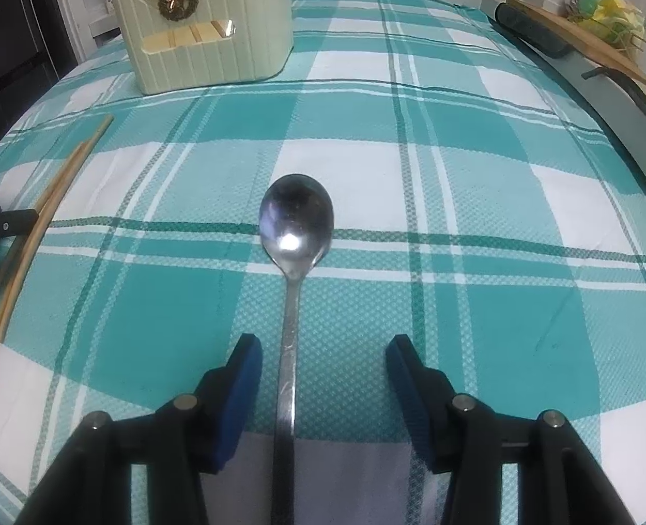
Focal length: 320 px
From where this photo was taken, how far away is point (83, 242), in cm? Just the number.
15
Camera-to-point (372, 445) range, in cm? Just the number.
10
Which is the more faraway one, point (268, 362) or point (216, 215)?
point (216, 215)
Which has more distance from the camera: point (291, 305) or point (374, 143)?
point (374, 143)
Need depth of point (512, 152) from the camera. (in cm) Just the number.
19
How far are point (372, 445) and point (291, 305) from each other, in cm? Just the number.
7
